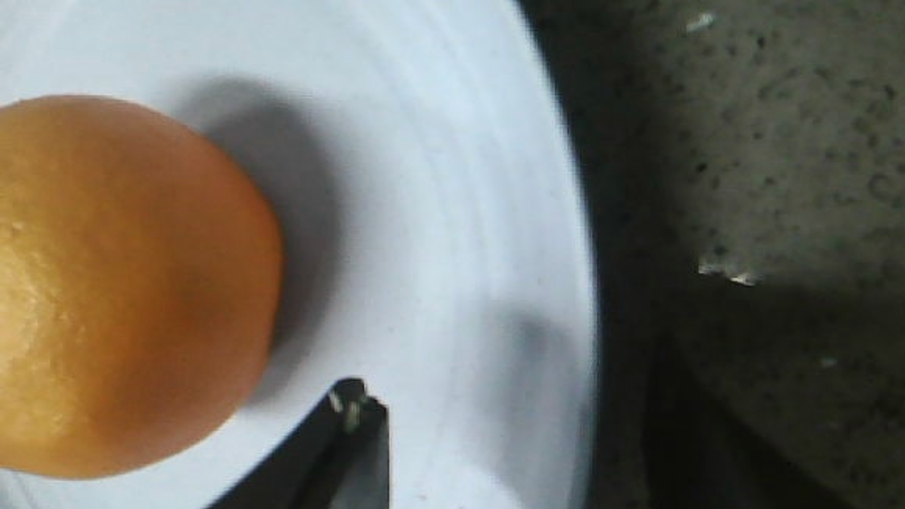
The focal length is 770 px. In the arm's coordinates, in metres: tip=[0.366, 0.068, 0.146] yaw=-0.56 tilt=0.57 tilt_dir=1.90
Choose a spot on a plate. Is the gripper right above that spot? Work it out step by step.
Plate: pixel (318, 11)
Where the gripper would land: (542, 413)
Gap right in the picture ~ -0.054 m
Gap up in the picture ~ 0.076 m
Picture right, in the arm's axes = (cos(yaw), sin(yaw)) = (cos(-0.56), sin(-0.56)) = (0.847, -0.531)
Picture up, in the arm's axes = (-sin(yaw), cos(yaw)) = (0.531, 0.847)
Move = gap right * picture right + gap up * picture up = -0.054 * (0.847, -0.531) + 0.076 * (0.531, 0.847) = (-0.005, 0.093) m
Goal = tip + move = (0.366, 0.068) + (-0.005, 0.093) = (0.361, 0.161) m
Distance to move = sqrt((-0.005)**2 + 0.093**2) = 0.093 m
Lined up (within 0.02 m)? 0.093 >= 0.02, so no
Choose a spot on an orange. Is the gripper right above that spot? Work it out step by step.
Orange: pixel (141, 241)
Where the gripper would land: (542, 413)
Gap right in the picture ~ -0.059 m
Gap up in the picture ~ 0.030 m
Picture right, in the arm's axes = (cos(yaw), sin(yaw)) = (cos(-0.56), sin(-0.56)) = (0.847, -0.531)
Picture up, in the arm's axes = (-sin(yaw), cos(yaw)) = (0.531, 0.847)
Move = gap right * picture right + gap up * picture up = -0.059 * (0.847, -0.531) + 0.030 * (0.531, 0.847) = (-0.034, 0.057) m
Goal = tip + move = (0.366, 0.068) + (-0.034, 0.057) = (0.332, 0.125) m
Distance to move = sqrt((-0.034)**2 + 0.057**2) = 0.066 m
Lined up (within 0.02 m)? 0.066 >= 0.02, so no
